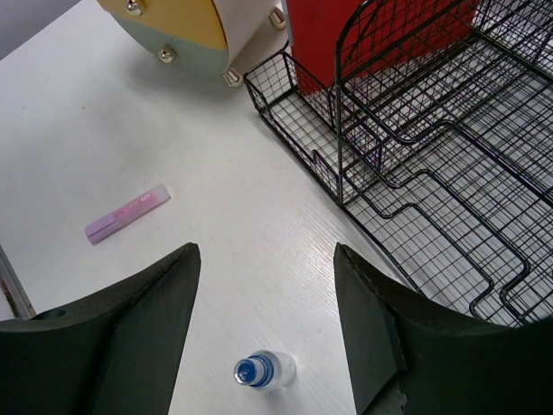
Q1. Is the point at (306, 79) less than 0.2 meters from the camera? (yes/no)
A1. No.

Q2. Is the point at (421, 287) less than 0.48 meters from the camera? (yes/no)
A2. Yes.

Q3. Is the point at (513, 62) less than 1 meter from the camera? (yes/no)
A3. Yes.

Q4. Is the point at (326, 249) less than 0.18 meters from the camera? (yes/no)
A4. No.

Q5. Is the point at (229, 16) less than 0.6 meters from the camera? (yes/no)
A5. Yes.

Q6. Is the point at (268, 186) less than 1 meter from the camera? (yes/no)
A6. Yes.

